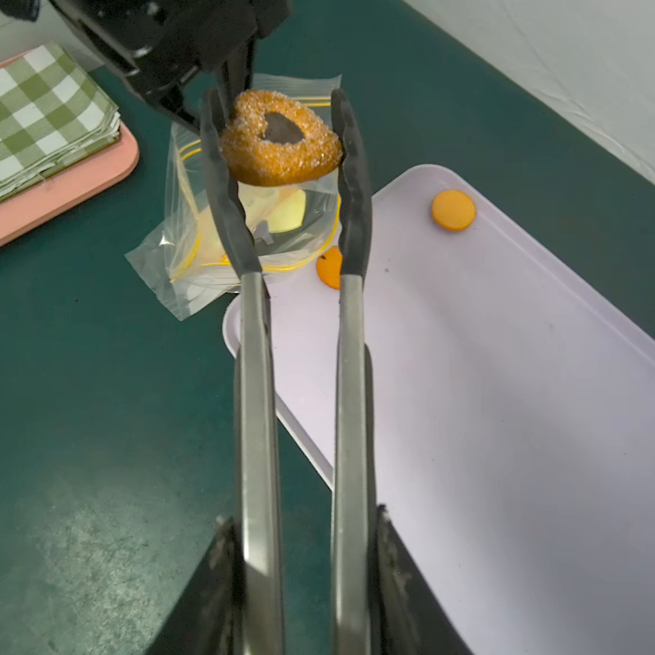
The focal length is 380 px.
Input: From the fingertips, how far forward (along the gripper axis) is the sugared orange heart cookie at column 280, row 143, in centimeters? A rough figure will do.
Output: About 8cm.
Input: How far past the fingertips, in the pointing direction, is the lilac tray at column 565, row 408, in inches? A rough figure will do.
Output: 7in forward.
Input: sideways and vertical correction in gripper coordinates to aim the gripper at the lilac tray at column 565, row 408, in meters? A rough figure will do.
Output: Go 0.21m right and 0.10m down.
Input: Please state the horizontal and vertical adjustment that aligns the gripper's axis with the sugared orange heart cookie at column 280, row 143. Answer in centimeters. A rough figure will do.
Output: Shift 1cm left and 8cm up.
